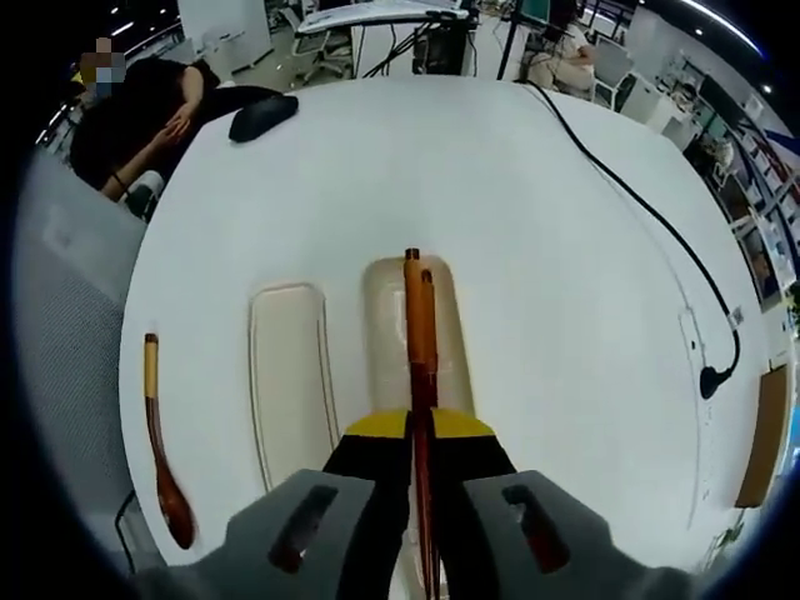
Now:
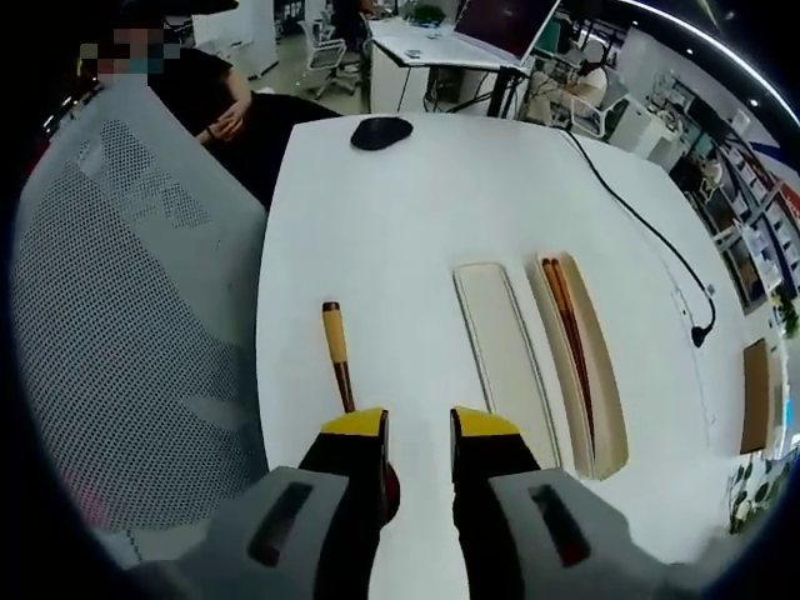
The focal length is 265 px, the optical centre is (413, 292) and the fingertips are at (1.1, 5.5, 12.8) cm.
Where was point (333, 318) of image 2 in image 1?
[148, 350]
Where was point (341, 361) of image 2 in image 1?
[151, 396]
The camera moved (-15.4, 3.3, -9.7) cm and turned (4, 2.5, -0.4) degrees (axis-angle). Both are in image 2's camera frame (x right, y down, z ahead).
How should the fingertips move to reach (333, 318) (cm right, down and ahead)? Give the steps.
Match in image 1: (148, 350)
Lens distortion: too large to triangulate
Depth ≈ 21.2 cm
Right of the camera ≈ -6.7 cm
Down from the camera ≈ 2.2 cm
From the fingertips = (right, down, depth) - fingertips = (-6.7, 2.2, 21.2) - (1.1, 5.5, 12.8) = (-7.8, -3.3, 8.4) cm
Between the fingers? no
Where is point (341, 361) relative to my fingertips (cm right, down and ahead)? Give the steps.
Match in image 1: (151, 396)
Lens distortion: too large to triangulate
Depth ≈ 19.6 cm
Right of the camera ≈ -5.6 cm
Down from the camera ≈ 5.4 cm
From the fingertips = (right, down, depth) - fingertips = (-5.6, 5.4, 19.6) - (1.1, 5.5, 12.8) = (-6.7, -0.1, 6.8) cm
Between the fingers? no
